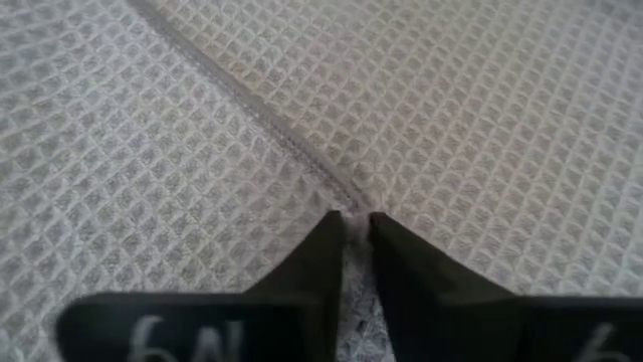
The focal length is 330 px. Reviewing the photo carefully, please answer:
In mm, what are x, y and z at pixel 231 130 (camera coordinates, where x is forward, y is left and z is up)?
(114, 32, 18)

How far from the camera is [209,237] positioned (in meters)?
0.10

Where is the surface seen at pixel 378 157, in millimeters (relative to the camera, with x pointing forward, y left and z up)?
(113, -19, 8)

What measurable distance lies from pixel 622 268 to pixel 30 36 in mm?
235

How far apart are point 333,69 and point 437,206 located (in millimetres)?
66

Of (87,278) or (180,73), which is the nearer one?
(87,278)

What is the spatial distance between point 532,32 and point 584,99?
0.04 m

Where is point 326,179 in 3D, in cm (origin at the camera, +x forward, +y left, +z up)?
(11.0, -0.1, 0.0)

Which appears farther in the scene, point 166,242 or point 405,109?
point 405,109

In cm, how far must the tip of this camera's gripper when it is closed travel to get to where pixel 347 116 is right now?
4.3

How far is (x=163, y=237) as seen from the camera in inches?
3.98

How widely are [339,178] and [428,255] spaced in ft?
0.14

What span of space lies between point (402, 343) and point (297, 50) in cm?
11.0

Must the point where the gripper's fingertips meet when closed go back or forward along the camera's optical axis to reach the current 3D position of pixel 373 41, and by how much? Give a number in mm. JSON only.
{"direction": "forward", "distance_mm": 26}

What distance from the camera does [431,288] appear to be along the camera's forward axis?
62 mm

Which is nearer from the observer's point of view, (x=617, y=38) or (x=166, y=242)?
(x=166, y=242)

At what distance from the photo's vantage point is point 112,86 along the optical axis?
120 millimetres

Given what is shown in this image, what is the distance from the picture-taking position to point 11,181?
0.352ft

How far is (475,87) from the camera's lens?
130 mm

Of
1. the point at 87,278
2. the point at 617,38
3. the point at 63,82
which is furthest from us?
the point at 617,38

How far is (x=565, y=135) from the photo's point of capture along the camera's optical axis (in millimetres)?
124

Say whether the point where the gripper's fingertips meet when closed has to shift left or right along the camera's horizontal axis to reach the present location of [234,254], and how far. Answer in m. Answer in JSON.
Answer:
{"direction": "left", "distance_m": 0.038}

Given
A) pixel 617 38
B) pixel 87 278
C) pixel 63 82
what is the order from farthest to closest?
pixel 617 38 > pixel 63 82 > pixel 87 278

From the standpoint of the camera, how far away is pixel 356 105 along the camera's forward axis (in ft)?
0.40

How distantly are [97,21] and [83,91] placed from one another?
0.115ft

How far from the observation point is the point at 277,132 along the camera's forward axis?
114 mm

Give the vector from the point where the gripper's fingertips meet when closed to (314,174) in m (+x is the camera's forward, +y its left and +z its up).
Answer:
(0.001, 0.013, 0.021)
